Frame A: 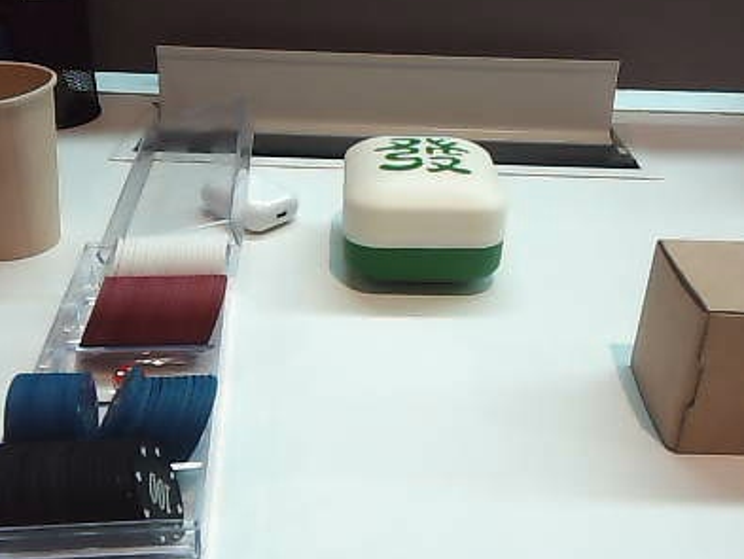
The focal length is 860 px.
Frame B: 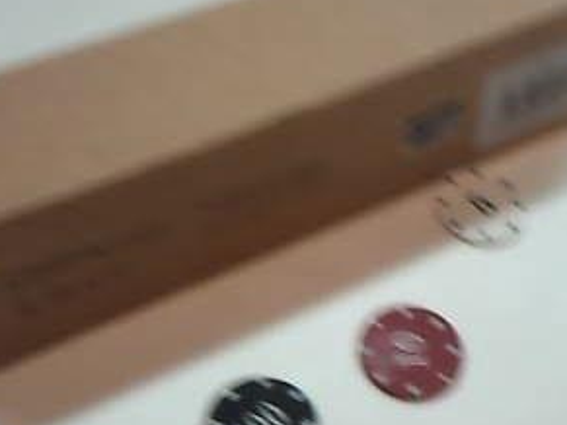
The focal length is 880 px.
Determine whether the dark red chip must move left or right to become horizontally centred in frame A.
right

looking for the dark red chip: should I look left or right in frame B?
right

